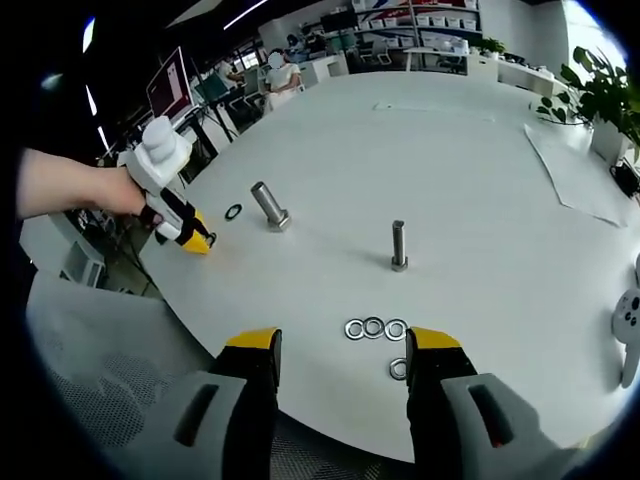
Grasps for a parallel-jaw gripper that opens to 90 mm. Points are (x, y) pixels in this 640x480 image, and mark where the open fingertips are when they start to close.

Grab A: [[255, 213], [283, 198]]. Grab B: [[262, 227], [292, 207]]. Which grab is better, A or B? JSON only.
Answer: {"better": "A", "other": "misses"}

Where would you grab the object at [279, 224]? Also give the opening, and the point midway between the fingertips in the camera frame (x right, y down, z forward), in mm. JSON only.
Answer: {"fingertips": [[255, 215], [283, 196]], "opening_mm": 40, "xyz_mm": [-81, -39, 247]}

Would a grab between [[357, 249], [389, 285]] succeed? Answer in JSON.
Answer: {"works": false, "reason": "misses"}

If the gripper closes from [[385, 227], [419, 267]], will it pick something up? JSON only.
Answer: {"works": true}

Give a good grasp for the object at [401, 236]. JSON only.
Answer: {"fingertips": [[371, 255], [425, 241]]}

